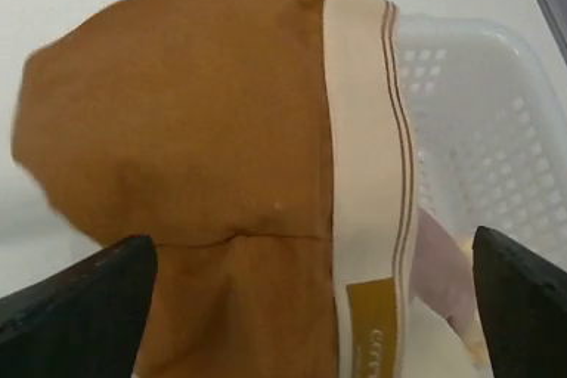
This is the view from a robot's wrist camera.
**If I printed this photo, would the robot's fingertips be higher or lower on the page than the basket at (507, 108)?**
Lower

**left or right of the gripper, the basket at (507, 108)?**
Right

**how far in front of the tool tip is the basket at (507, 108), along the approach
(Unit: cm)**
About 17.8cm

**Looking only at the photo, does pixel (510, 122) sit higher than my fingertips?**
Yes

